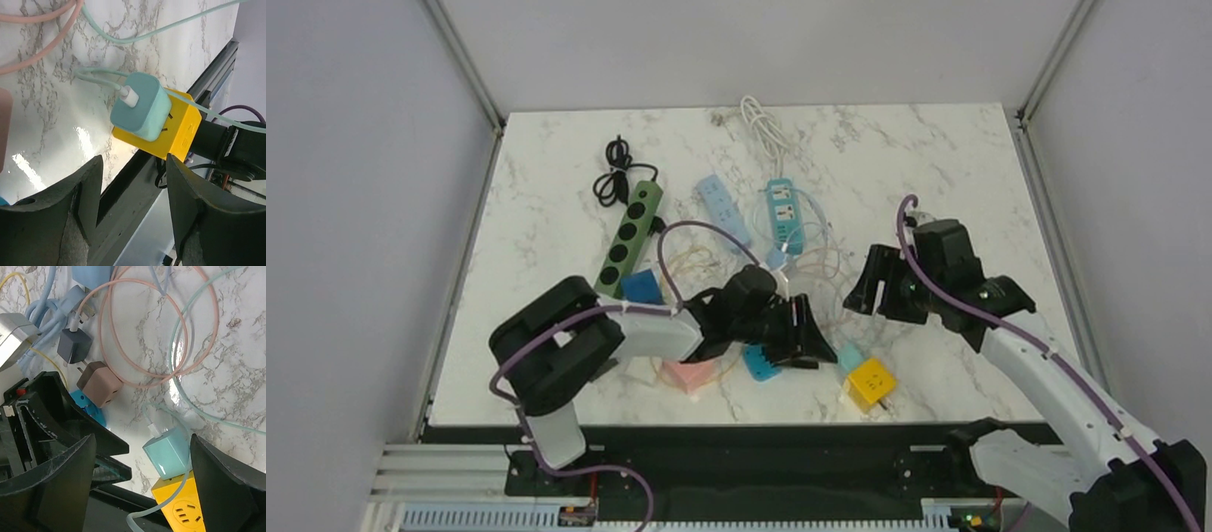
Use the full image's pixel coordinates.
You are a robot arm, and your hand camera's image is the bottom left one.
Relative to the gripper, how far over to the left or right is the brown adapter @ 102,384?
4.8 cm to the left or so.
Relative to the gripper, how far over to the left or right is the grey adapter @ 74,343?
8.1 cm to the left or so.
What's the depth of the brown adapter @ 102,384 in this frame?
Approximately 27.5 cm.
